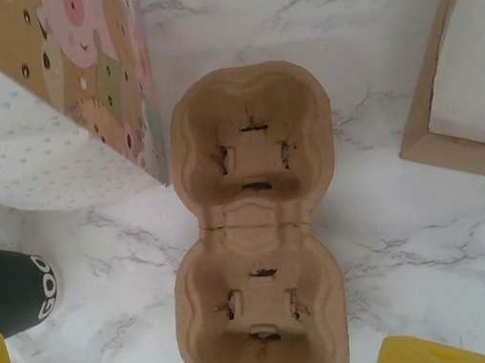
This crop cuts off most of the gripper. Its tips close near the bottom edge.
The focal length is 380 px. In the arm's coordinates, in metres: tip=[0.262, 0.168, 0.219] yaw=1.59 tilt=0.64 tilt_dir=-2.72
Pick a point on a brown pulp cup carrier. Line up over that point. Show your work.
Brown pulp cup carrier: pixel (262, 329)
Where the gripper would land: (268, 297)
Gap right in the picture ~ -0.004 m
Gap up in the picture ~ -0.023 m
Picture right, in the arm's axes = (cos(yaw), sin(yaw)) = (cos(1.59), sin(1.59)) = (-0.019, 1.000)
Picture up, in the arm's axes = (-sin(yaw), cos(yaw)) = (-1.000, -0.019)
Move = gap right * picture right + gap up * picture up = -0.004 * (-0.019, 1.000) + (-0.023) * (-1.000, -0.019) = (0.023, -0.004) m
New position = tip + move = (0.262, 0.168) + (0.023, -0.004) = (0.285, 0.164) m
Length of the move = sqrt(0.023**2 + (-0.004)**2) = 0.023 m
Lined up already (within 0.02 m)? 0.023 >= 0.02, so no
